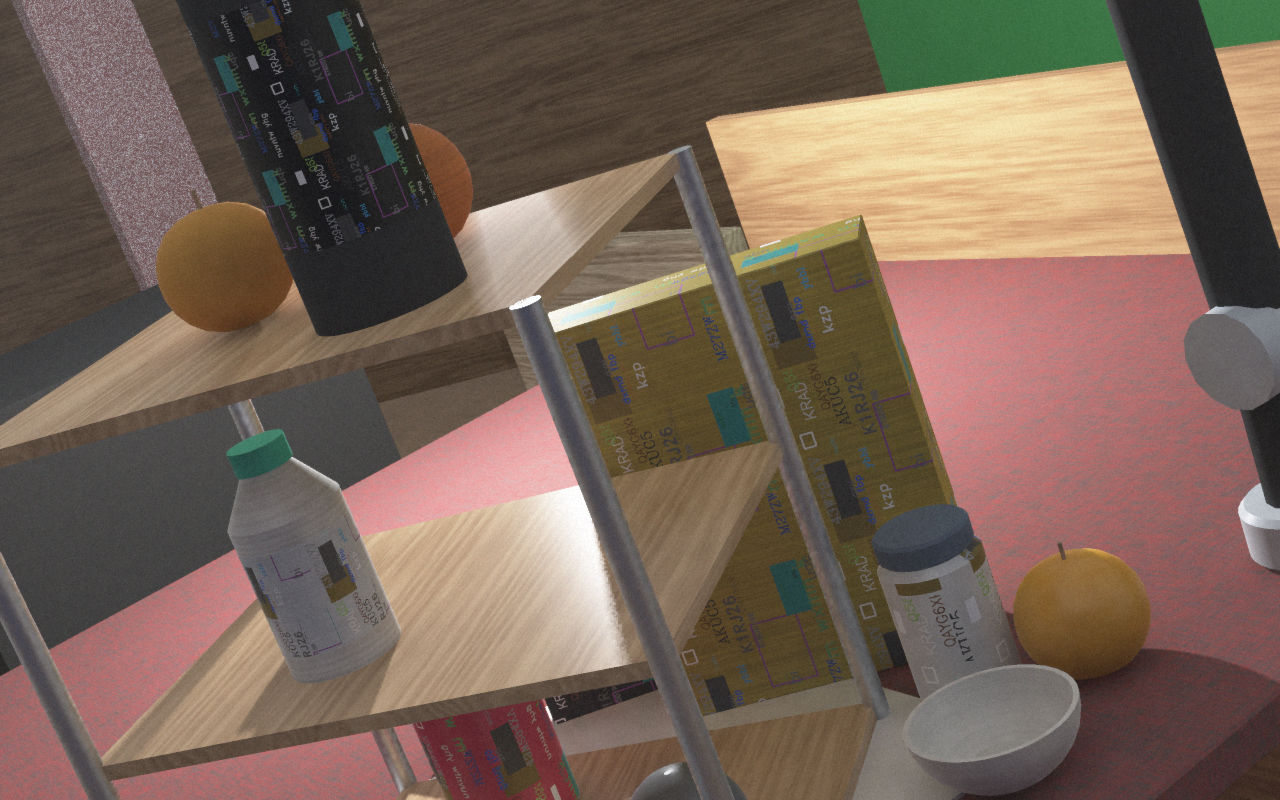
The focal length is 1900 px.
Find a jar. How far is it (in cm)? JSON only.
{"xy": [942, 596], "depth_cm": 104.2}
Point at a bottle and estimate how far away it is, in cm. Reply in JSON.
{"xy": [307, 563], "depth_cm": 93.7}
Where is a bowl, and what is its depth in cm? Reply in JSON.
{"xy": [994, 727], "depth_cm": 102.7}
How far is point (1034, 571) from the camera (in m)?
1.062
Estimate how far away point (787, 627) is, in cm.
115.7
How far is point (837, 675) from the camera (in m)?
1.163
